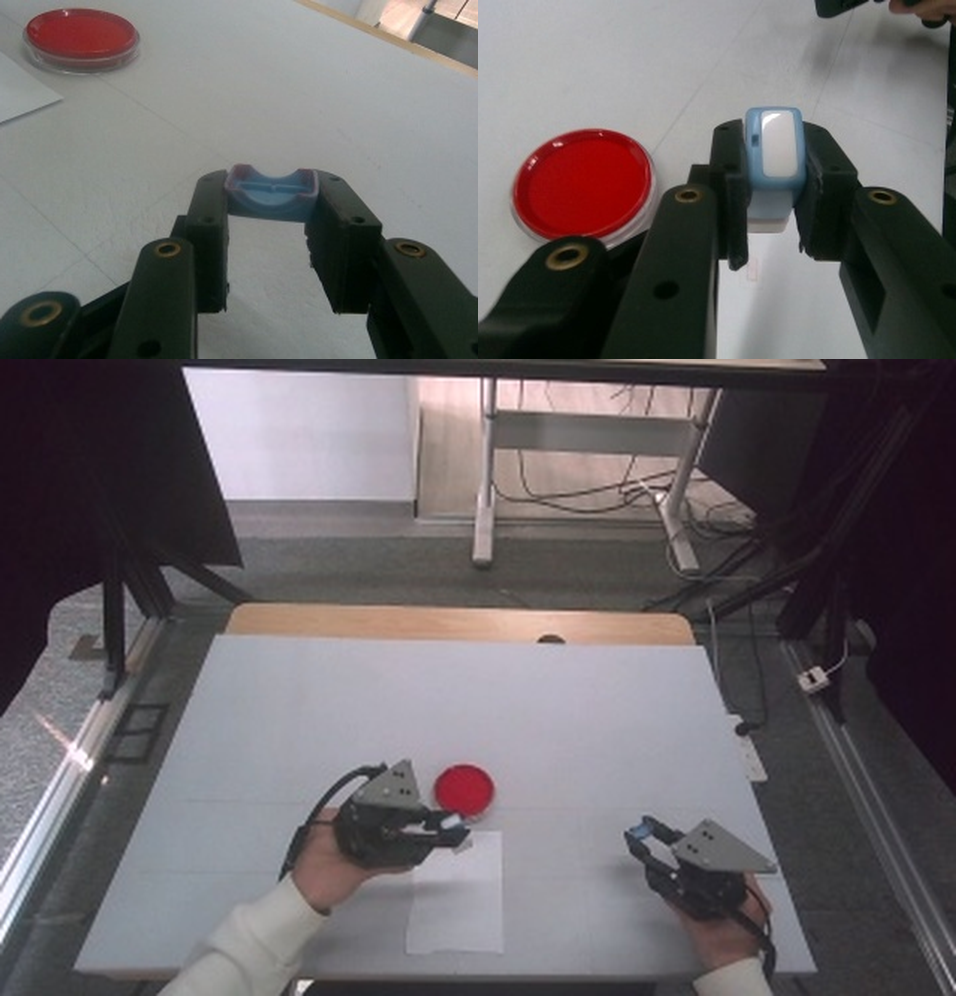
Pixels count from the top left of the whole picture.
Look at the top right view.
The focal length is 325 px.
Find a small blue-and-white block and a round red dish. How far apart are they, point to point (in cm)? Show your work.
Small blue-and-white block: at (773, 156), depth ≈ 9.5 cm
Round red dish: at (581, 183), depth ≈ 18.8 cm
Difference in the image plane ≈ 10.3 cm
Depth difference = 18.8 - 9.5 = 9.3 cm
Straight-line distance = √(difference in the image plane² + depth difference²) = √(10.3² + 9.3²) = 13.9 cm
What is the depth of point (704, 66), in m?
0.277
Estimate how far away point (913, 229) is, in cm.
6.7
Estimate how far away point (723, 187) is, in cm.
8.4
